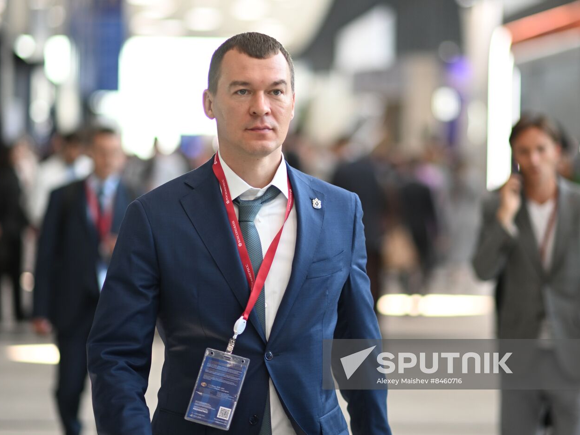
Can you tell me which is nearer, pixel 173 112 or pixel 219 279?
pixel 219 279

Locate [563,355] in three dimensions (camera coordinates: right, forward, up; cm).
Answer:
(110, 367, -55)

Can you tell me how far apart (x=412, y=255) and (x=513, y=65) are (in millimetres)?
4002

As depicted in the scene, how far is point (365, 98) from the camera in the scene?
40.5m

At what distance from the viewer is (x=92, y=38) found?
61.2ft

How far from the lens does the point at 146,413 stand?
7.09ft

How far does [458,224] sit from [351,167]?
5855mm

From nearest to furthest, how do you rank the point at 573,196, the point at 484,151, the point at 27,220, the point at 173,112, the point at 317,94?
the point at 573,196 < the point at 27,220 < the point at 484,151 < the point at 173,112 < the point at 317,94

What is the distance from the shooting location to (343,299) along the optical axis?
7.95ft

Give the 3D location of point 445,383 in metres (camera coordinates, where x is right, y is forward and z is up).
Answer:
(0.46, 2.74, -0.50)

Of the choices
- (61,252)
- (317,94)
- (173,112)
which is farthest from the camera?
(317,94)

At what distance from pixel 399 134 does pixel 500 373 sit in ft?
109

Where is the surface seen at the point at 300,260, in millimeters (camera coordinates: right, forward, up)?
(27, 2256, -105)

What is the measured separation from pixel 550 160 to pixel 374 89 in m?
21.1

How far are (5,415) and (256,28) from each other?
29811 millimetres

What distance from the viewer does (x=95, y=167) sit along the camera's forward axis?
5520 millimetres

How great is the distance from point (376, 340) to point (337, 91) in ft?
151

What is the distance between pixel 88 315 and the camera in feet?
17.0

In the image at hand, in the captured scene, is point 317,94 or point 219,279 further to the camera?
point 317,94

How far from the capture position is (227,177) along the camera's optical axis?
7.75 ft

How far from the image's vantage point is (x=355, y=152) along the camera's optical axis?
10.4 meters

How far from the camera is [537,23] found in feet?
40.8

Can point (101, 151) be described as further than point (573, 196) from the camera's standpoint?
Yes
